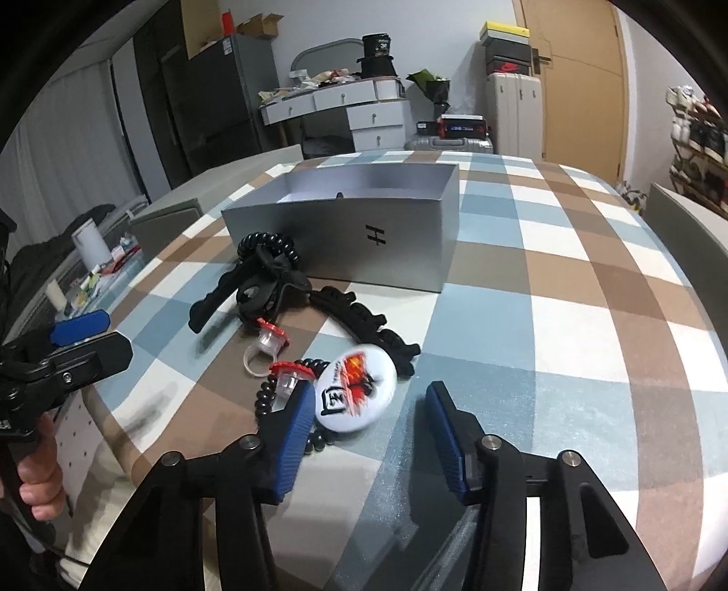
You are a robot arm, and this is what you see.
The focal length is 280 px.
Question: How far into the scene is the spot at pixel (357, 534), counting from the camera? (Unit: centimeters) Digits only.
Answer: 8.5

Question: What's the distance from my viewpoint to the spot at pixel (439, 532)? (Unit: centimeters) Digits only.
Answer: 8.1

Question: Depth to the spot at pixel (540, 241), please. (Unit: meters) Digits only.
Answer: 0.214

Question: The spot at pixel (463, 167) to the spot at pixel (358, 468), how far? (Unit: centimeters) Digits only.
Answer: 46.4

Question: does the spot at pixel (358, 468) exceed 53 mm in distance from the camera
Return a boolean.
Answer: true

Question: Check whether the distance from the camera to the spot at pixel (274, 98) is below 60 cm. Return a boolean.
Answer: false

